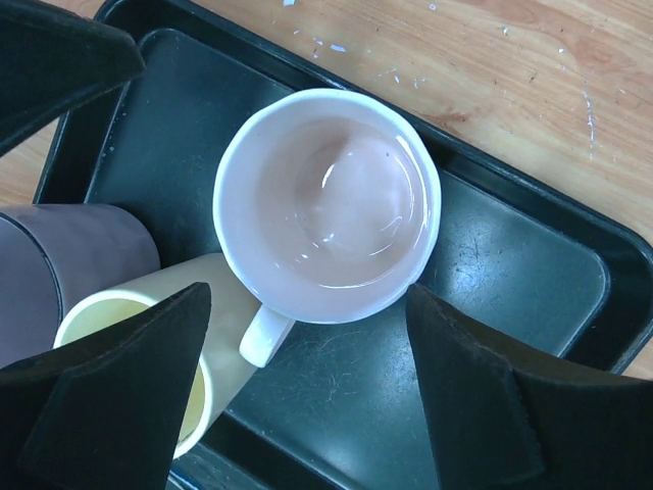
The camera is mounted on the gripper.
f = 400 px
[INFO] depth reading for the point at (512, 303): 22.1 cm
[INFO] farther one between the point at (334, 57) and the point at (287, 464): The point at (287, 464)
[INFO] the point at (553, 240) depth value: 21.2 cm
